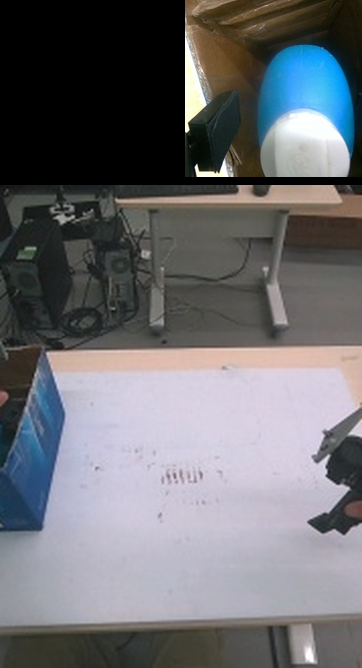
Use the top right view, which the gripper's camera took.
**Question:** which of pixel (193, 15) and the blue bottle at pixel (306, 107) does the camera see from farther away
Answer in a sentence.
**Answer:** Pixel (193, 15), it's more distant.

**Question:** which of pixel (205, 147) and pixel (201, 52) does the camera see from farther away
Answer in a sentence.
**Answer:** Pixel (201, 52), it's more distant.

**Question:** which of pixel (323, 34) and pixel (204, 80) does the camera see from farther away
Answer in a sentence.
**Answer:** Pixel (323, 34), it's more distant.

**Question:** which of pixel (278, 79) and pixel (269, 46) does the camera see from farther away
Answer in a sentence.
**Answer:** Pixel (269, 46), it's more distant.

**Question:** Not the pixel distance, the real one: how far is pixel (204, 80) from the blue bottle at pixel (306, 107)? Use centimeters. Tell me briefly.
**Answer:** Straight line: 6.1 centimeters.

